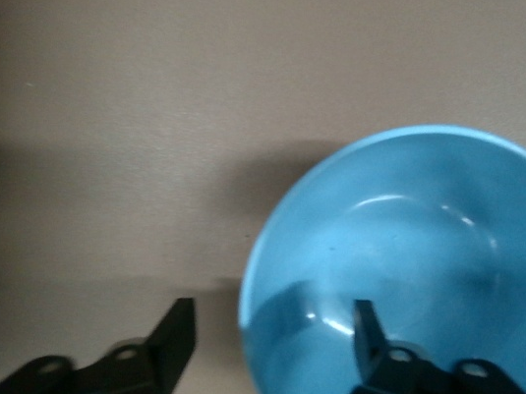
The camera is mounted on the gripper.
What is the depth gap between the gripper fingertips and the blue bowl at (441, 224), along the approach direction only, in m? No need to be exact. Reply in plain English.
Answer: Moving straight along its axis, the tool tip reaches the level of the blue bowl at (441, 224) after 0.02 m.
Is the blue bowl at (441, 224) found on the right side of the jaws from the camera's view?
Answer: yep
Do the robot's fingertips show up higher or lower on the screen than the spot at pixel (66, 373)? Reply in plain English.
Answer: In the camera image, the robot's fingertips appear higher than the spot at pixel (66, 373).
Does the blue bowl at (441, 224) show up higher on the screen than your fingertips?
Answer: Yep.
